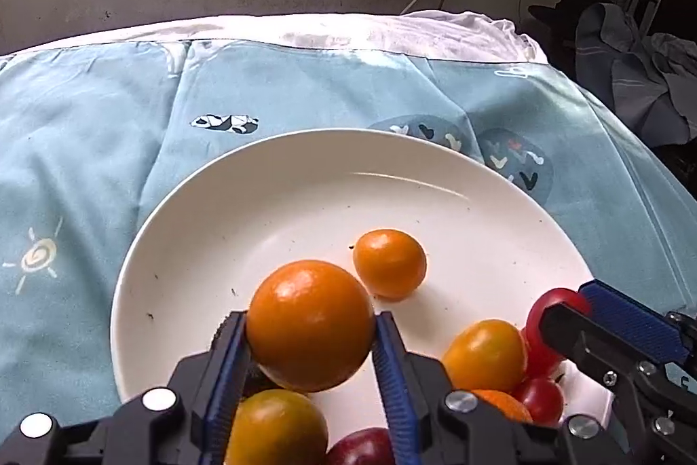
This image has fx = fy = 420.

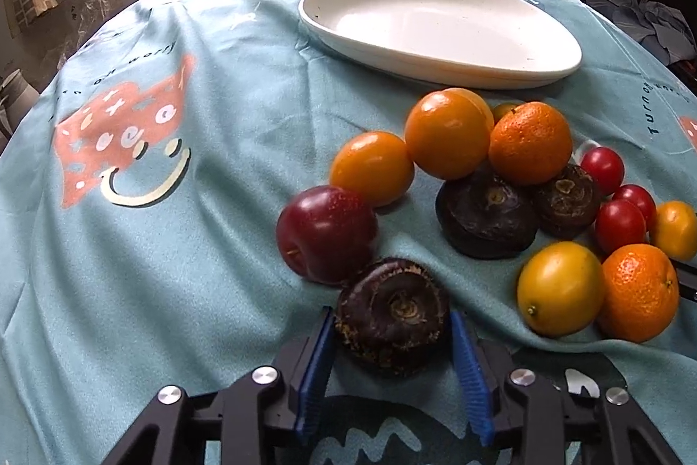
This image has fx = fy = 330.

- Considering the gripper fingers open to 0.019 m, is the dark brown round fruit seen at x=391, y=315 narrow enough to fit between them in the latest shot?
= No.
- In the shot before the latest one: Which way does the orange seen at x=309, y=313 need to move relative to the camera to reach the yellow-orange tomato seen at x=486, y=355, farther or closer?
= farther
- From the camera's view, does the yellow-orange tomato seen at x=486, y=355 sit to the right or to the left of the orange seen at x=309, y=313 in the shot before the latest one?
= right
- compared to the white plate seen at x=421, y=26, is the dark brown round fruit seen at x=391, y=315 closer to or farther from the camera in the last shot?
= closer
